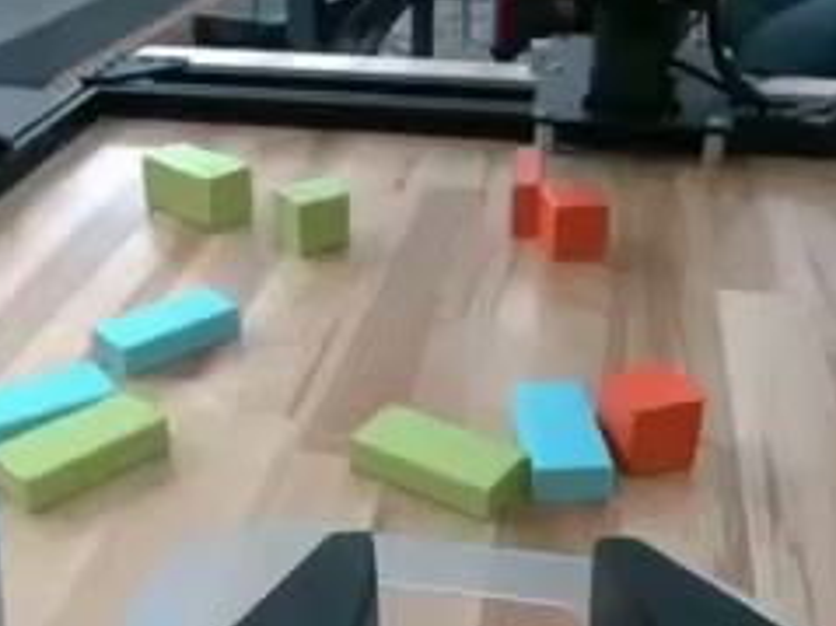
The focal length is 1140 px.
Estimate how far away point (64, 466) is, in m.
0.412
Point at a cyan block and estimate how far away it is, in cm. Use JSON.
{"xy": [557, 428], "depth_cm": 43.1}
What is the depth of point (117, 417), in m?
0.438
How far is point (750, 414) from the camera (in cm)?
46.7
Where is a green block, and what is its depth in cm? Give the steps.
Position in the image: (424, 456)
Opposite edges: (358, 432), (526, 493)
Size in the image = √((526 - 358)² + (493 - 432)²) = 179 px
Physical size ≈ 6.7 cm
Distance from the camera = focal length · physical size / size in the image = 1140 · 6.7 / 179 = 42.7 cm
